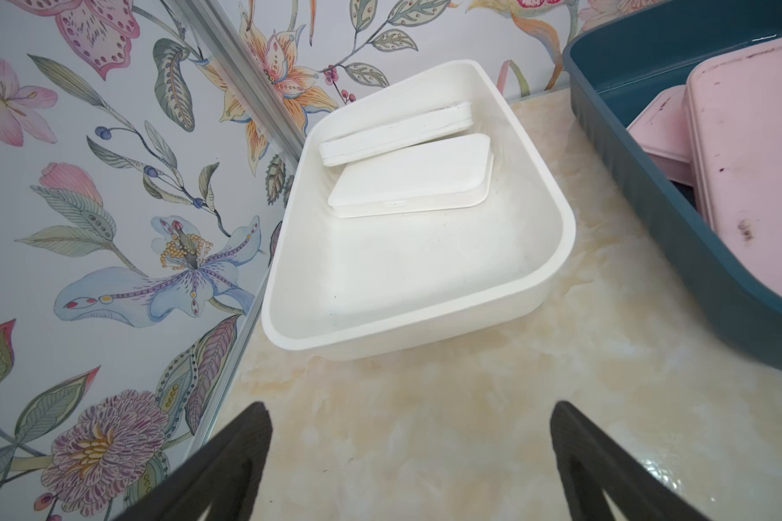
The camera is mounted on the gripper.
### my fingertips and the white tub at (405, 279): how far apart? (in inches) Return JSON.
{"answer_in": 7.9}

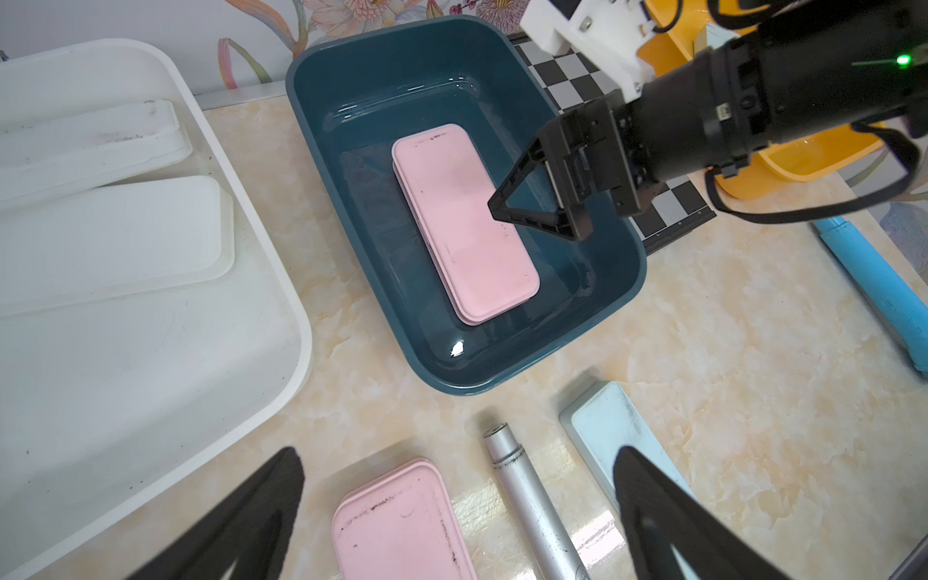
### my fingertips and the white bin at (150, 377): how far apart? (in inches) Return JSON.
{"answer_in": 12.4}

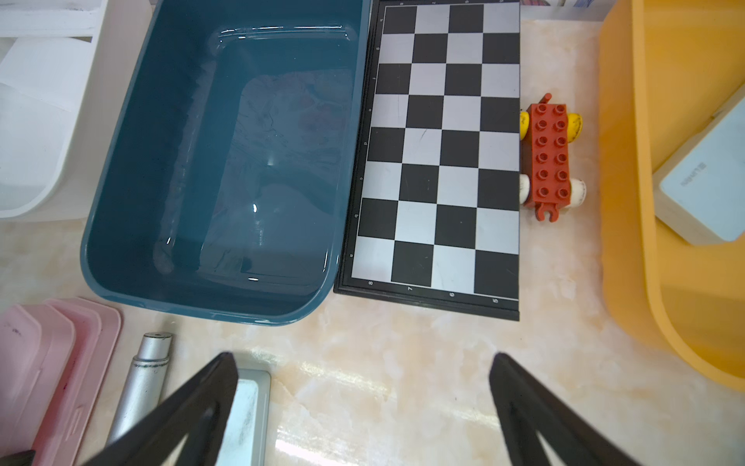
### my fingertips and the dark blue box at (86, 258): how far apart? (in inches) Return JSON.
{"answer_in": 11.2}

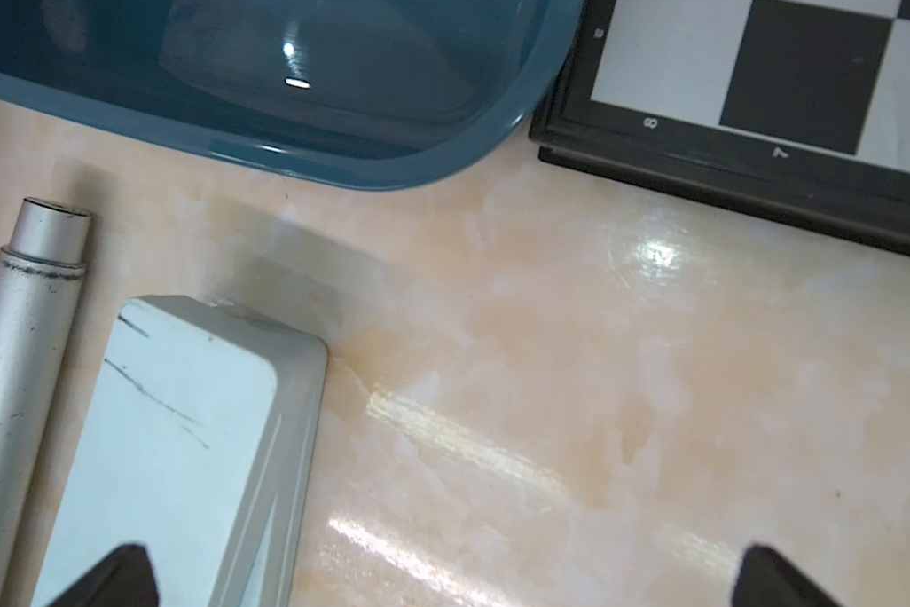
### my fingertips and the pale blue cases at (184, 460): how far apart? (in inches) Return JSON.
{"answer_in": 5.1}

